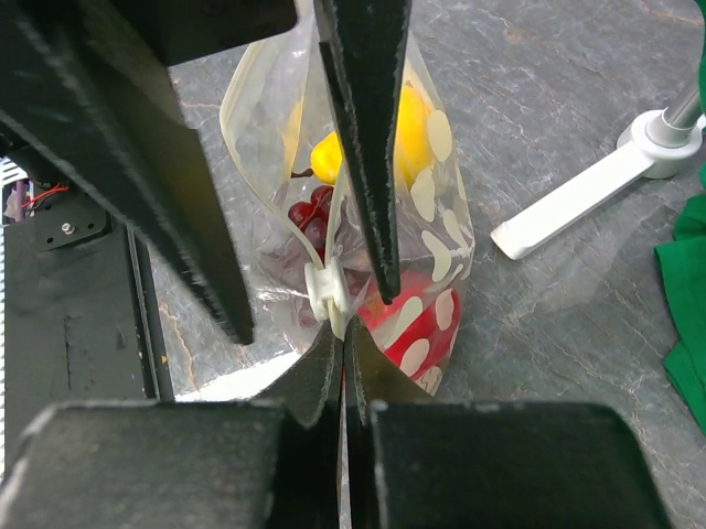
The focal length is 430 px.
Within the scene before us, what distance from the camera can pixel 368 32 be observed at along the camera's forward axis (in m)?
0.072

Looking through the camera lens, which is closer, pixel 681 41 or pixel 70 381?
pixel 70 381

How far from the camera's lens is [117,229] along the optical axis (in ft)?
1.362

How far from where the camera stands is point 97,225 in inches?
16.16

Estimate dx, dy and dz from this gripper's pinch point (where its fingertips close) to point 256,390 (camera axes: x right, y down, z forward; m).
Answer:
(-0.072, 0.078, 0.190)

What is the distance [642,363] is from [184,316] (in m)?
0.367

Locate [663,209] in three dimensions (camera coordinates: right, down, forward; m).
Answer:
(0.272, -0.049, 0.371)

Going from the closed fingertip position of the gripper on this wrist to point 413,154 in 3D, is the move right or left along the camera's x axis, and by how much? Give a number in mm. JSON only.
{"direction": "right", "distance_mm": 38}

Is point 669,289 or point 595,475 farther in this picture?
point 669,289

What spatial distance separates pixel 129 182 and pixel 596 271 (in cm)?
36.7

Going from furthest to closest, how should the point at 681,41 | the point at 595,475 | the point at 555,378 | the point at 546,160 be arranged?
the point at 681,41 > the point at 546,160 > the point at 555,378 > the point at 595,475

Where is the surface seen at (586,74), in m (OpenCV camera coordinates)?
(0.245, -0.199, 0.445)

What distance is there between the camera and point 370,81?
77 mm

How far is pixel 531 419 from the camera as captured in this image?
3.3 centimetres

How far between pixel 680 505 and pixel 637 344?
0.107 m

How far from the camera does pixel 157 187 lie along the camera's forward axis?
0.082 metres

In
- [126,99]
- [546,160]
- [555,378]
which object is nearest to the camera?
[126,99]

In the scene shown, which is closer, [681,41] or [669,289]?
[669,289]

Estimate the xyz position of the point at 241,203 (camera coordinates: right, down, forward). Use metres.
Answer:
(-0.106, -0.060, 0.417)

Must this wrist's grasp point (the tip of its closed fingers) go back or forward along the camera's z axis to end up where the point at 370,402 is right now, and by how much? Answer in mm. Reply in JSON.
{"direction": "back", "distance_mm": 73}

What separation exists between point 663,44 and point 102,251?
609 mm

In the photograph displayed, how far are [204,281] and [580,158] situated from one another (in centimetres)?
40.7

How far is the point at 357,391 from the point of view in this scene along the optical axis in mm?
84

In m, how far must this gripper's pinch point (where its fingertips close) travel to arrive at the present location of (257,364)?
0.220

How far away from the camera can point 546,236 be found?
35.0 cm

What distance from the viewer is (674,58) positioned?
17.39 inches

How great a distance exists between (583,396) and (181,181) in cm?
32.6
